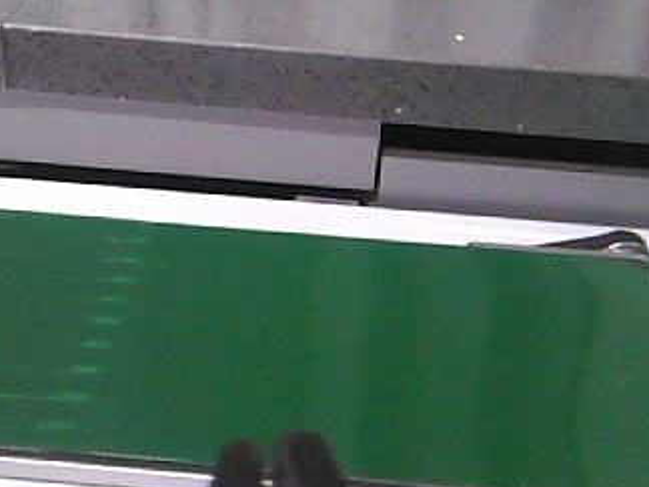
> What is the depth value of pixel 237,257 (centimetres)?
About 38.8 centimetres from the camera.
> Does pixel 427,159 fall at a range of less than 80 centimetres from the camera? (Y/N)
Y
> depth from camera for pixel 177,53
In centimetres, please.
Close to 55.1 centimetres.
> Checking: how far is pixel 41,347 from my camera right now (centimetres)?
It's 32.5 centimetres away.
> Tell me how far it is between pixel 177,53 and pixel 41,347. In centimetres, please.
I'd say 26.7 centimetres.
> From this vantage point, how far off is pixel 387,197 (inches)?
Estimated at 23.8 inches.
